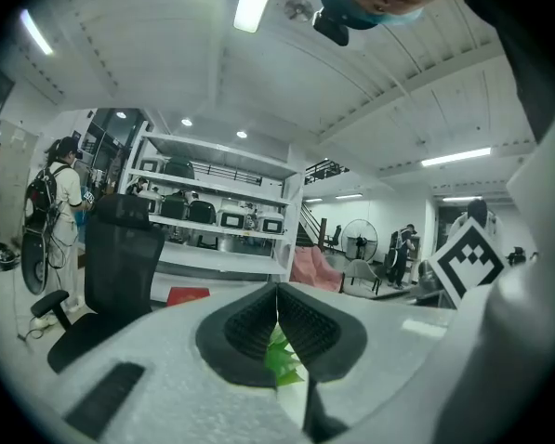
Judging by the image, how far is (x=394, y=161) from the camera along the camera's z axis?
2459mm

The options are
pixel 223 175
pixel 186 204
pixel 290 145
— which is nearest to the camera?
pixel 186 204

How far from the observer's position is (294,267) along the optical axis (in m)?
1.88

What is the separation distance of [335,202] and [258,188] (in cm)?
398.4

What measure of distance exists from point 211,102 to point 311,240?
5357 millimetres

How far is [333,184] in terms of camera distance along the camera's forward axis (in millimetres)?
4992

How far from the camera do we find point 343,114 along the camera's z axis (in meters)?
1.68

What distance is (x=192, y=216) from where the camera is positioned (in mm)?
1428

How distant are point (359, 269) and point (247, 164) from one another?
2204mm

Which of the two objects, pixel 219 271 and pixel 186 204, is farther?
pixel 219 271

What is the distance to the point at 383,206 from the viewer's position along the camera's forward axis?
13.306ft

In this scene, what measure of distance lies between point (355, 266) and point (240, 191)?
6.380 feet

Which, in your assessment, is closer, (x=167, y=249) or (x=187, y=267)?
(x=167, y=249)

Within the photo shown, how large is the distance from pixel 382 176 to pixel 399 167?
49.2cm

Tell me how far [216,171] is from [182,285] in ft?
20.78

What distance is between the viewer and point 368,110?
52.69 inches

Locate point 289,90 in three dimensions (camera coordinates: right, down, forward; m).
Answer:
(0.168, -1.763, 1.432)

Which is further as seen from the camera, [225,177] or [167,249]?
[225,177]

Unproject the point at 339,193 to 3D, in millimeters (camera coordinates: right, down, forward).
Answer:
(2635, -1182, 5559)

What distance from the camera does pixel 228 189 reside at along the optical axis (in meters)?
1.36

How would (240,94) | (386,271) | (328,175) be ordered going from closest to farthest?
(240,94)
(386,271)
(328,175)

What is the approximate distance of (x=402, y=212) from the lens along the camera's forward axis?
3456 mm

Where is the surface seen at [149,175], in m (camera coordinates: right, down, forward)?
(-1.245, -0.440, 1.024)
